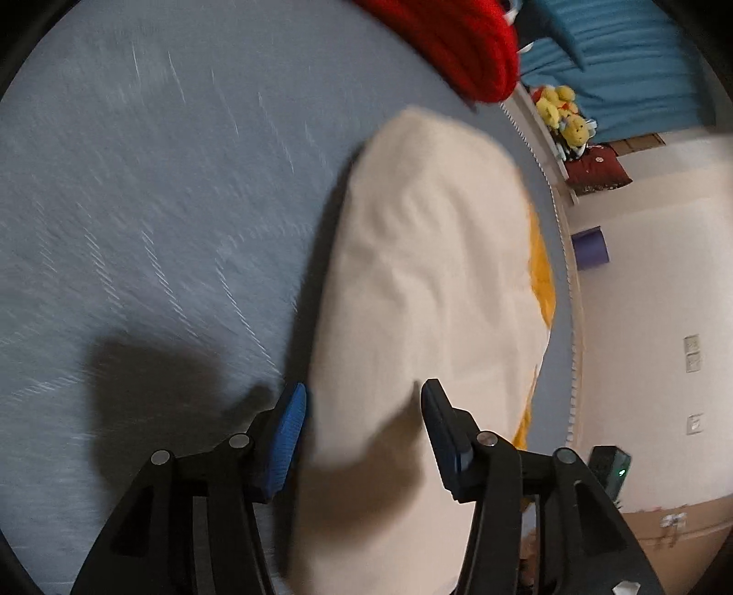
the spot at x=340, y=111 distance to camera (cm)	23.0
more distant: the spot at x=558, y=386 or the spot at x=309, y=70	spot at x=558, y=386
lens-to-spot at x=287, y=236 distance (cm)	17.9
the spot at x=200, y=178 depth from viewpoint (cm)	14.5
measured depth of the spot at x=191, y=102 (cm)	13.9
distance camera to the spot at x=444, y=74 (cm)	47.7
